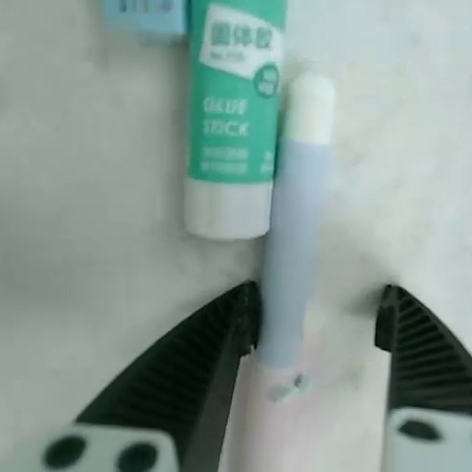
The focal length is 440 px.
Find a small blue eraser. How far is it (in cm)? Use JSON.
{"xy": [159, 19], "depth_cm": 9.4}
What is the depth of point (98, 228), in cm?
11.7
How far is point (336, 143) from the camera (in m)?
0.114
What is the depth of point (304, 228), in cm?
11.5
